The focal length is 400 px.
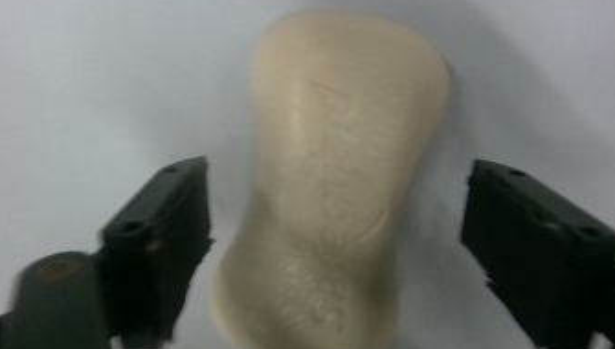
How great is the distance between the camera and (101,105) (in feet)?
0.400

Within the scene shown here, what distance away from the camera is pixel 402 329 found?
135 mm

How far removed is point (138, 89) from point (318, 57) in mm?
61

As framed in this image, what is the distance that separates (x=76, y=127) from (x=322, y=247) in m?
0.087

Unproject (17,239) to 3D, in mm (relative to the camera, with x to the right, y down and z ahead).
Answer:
(-94, 21, 127)

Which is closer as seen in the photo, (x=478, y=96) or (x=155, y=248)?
(x=155, y=248)

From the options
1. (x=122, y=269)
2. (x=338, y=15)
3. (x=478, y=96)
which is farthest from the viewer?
(x=478, y=96)

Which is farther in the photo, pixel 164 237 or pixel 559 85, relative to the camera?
pixel 559 85

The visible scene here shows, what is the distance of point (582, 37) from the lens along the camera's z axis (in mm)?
125

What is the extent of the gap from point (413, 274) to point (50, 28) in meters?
0.138

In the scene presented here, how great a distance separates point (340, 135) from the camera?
3.69 inches

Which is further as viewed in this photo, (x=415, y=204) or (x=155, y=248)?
(x=415, y=204)

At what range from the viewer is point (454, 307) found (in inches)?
5.30

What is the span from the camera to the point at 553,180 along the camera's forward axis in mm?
130

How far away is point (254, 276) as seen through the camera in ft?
0.329

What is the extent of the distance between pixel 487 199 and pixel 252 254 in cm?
5.7

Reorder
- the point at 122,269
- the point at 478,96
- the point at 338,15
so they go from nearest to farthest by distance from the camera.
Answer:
the point at 122,269 → the point at 338,15 → the point at 478,96

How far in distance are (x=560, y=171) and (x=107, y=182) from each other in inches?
5.72

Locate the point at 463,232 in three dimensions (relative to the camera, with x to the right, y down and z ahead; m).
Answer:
(0.040, 0.015, 0.104)

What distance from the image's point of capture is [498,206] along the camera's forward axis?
0.282 feet

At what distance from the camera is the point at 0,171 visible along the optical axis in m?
0.124

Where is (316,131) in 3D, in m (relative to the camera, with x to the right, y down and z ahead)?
(0.002, -0.010, 0.094)

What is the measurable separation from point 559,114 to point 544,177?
20 mm
